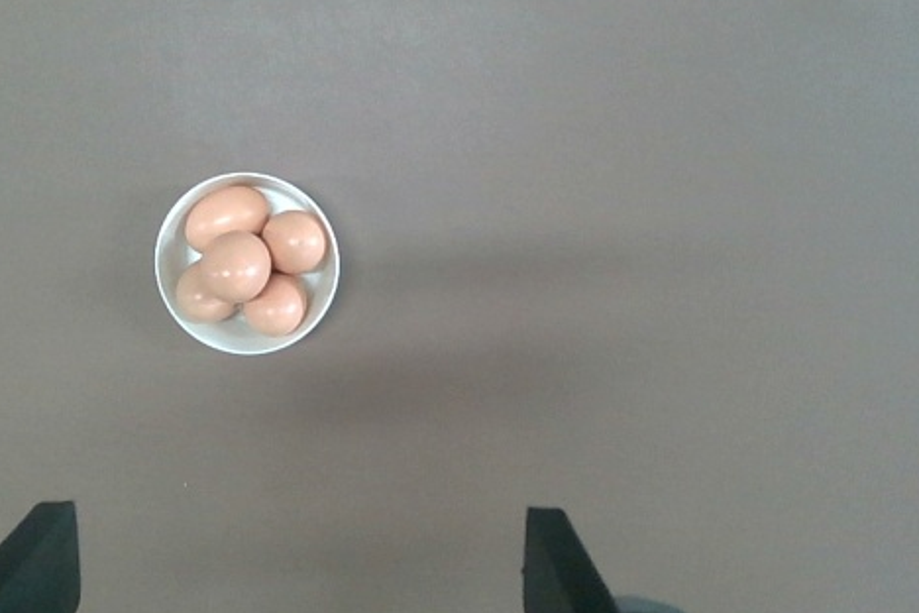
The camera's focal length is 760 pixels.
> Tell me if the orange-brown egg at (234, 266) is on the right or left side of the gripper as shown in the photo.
Left.
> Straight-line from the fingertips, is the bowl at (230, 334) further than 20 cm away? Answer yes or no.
Yes.
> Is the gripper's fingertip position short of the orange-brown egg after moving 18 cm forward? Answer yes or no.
Yes.
